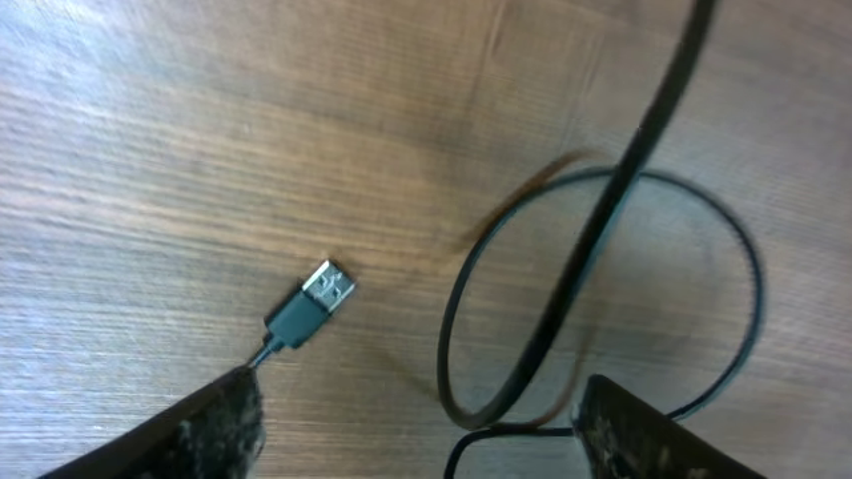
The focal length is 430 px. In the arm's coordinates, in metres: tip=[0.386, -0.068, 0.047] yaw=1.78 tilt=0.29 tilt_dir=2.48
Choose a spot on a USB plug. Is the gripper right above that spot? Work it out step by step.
USB plug: at (302, 312)
Where the gripper would land: (385, 291)
Offset right in the picture ≈ -0.028 m
Offset up in the picture ≈ -0.003 m
Picture right, in the arm's axes = (cos(yaw), sin(yaw)) = (cos(1.78), sin(1.78)) = (-0.208, 0.978)
Picture up, in the arm's axes = (-sin(yaw), cos(yaw)) = (-0.978, -0.208)
Move = offset right × picture right + offset up × picture up = -0.028 × (-0.208, 0.978) + (-0.003) × (-0.978, -0.208) = (0.009, -0.027) m
Target = tip + move = (0.386, -0.068) + (0.009, -0.027) = (0.395, -0.095) m
Length of the move = √(0.009² + (-0.027)²) = 0.028 m
Lined up (within 0.02 m)? 0.028 ≥ 0.02, so no
